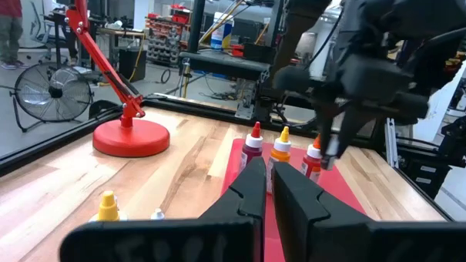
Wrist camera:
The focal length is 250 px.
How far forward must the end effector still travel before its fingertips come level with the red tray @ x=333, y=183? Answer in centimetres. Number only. 30.6
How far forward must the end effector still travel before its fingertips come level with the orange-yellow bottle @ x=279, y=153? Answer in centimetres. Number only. 28.4
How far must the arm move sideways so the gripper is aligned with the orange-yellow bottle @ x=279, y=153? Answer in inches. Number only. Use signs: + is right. 1.6
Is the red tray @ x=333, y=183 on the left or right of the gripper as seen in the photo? right
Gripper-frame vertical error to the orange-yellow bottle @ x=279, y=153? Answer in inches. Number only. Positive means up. -5.2
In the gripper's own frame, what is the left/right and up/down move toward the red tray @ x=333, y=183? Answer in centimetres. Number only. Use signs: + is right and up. 14.8, -20.7
